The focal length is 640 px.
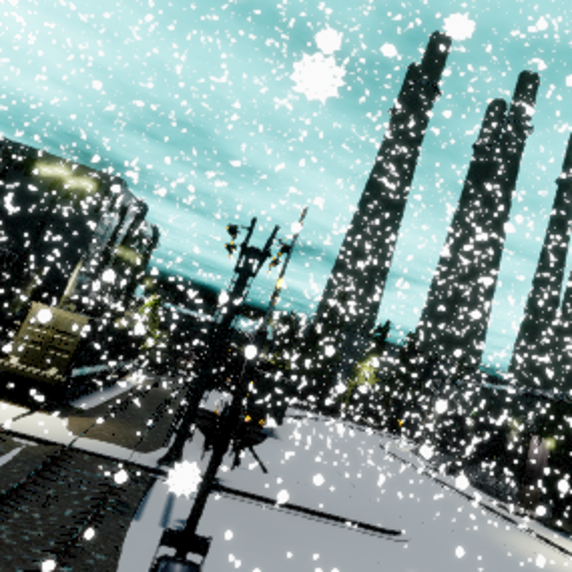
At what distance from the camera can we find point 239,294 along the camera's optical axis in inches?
1130

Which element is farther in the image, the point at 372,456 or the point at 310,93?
the point at 372,456

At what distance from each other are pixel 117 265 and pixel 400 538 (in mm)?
51613

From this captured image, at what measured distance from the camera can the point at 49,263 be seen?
6119cm

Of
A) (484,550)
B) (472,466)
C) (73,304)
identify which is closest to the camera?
(484,550)

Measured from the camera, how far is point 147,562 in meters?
17.3

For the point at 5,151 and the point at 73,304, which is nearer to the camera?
the point at 5,151

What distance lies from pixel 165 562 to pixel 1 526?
756 centimetres

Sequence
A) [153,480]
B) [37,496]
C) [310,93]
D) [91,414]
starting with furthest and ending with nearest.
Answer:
[91,414]
[153,480]
[37,496]
[310,93]

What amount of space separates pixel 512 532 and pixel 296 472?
13.3m

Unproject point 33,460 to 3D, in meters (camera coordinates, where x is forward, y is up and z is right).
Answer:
(23.76, -5.08, -7.41)

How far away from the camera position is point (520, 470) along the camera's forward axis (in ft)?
157

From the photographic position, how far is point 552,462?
4343cm

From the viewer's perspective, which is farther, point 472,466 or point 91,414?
point 472,466

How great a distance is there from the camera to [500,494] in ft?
164

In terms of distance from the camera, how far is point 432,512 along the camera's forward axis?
3679 cm

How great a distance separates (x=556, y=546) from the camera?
36.0 meters

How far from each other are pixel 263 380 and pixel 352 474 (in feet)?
30.2

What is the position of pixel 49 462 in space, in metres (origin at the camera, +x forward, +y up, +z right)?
(23.11, -5.03, -6.76)

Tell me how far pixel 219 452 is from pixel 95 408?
28417 mm

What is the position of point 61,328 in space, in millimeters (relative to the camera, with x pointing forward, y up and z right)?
(33266, -1481, -9701)

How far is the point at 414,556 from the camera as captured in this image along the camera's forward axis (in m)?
25.2

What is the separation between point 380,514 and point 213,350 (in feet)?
33.9
